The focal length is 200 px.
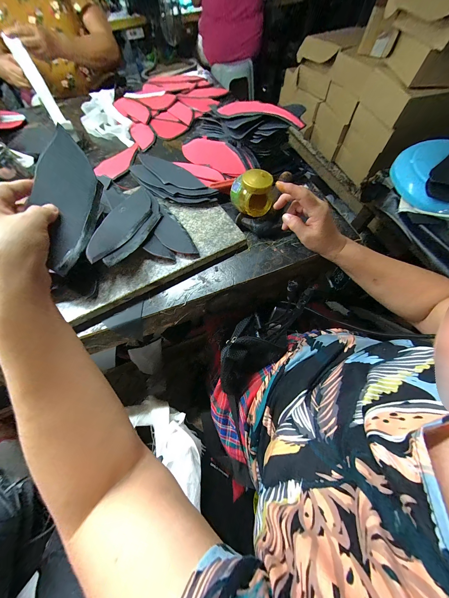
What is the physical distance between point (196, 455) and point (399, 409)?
1.100ft

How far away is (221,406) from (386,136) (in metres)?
1.083

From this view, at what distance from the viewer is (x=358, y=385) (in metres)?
0.223

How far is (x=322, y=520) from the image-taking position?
15.0 centimetres

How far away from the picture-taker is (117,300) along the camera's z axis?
33.8 cm

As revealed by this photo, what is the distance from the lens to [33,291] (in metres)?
0.182

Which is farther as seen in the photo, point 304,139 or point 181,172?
point 304,139

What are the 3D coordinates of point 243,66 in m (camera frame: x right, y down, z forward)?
(0.132, -1.611, 1.370)

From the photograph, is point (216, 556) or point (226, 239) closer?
point (216, 556)

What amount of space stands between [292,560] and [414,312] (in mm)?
374

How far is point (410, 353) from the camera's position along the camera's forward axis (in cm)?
21.5

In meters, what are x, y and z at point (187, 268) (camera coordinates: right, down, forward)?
(-0.068, -0.056, 0.365)

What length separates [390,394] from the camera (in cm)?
20.0

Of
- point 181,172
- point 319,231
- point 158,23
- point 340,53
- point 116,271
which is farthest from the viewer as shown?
point 158,23

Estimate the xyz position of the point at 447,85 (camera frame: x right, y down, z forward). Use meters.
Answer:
(0.620, -0.593, 0.549)

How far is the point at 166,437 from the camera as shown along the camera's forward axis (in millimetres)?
401

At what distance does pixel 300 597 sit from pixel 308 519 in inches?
1.98

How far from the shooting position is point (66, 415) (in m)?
0.176

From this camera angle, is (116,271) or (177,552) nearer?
(177,552)

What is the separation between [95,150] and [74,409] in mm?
723

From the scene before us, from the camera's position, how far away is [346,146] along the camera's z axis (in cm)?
81.6

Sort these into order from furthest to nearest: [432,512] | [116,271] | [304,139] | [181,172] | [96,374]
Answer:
[304,139]
[181,172]
[116,271]
[96,374]
[432,512]

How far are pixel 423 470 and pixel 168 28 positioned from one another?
2206 millimetres
